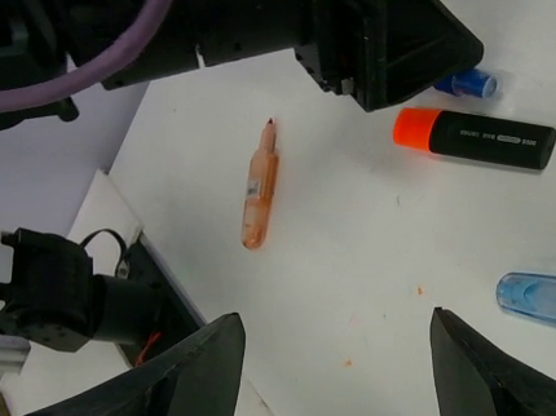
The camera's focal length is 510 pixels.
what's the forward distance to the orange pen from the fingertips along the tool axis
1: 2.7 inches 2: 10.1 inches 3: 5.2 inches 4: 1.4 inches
2

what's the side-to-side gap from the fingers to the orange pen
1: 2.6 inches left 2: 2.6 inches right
1

